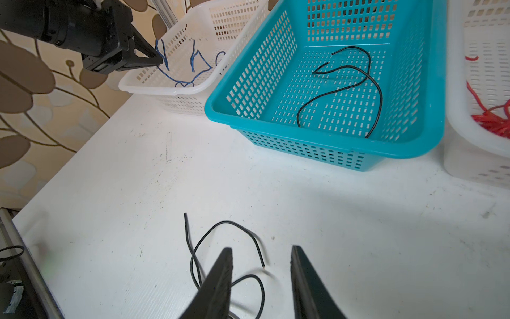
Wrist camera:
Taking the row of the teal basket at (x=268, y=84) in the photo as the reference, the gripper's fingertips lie below it.
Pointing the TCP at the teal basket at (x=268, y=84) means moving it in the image up.
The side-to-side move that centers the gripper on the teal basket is 0.6 inches right.
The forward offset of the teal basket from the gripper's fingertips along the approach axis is 12.4 inches.
